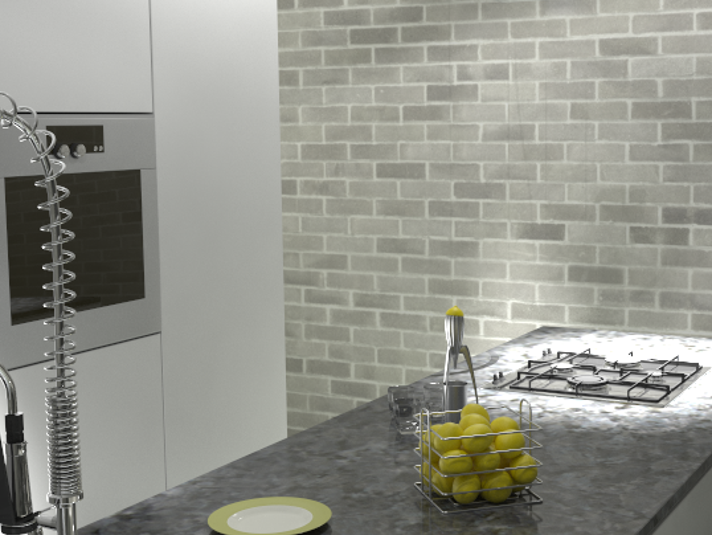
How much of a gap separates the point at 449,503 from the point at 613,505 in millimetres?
303

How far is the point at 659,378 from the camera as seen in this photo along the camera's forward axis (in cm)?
309

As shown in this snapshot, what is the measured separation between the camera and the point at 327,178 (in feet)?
18.3

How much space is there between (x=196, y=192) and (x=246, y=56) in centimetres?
55

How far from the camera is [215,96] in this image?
4020 millimetres

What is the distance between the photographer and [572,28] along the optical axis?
488 cm

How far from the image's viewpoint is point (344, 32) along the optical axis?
17.9 feet

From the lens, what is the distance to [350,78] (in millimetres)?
5453

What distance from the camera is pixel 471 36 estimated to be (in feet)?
16.8

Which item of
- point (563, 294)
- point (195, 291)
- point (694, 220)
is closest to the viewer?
point (195, 291)

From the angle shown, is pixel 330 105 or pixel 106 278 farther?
pixel 330 105

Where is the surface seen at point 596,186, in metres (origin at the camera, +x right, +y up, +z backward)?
(1.02, 0.34, -4.90)

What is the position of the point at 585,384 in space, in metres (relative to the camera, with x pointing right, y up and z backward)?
(0.59, -0.30, -2.99)

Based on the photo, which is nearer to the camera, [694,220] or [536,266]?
[694,220]

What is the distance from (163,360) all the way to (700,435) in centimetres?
188

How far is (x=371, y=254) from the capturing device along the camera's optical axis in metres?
5.51

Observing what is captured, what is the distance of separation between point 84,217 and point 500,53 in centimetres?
224

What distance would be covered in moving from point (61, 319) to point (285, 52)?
4.50m

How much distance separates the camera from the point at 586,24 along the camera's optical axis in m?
4.84

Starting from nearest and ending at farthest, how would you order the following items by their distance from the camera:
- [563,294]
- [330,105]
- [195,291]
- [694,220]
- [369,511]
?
[369,511] < [195,291] < [694,220] < [563,294] < [330,105]

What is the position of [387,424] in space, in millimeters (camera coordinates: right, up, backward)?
(74, -368, -2772)

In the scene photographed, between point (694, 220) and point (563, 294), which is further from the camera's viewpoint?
point (563, 294)

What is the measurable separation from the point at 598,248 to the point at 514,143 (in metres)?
0.59
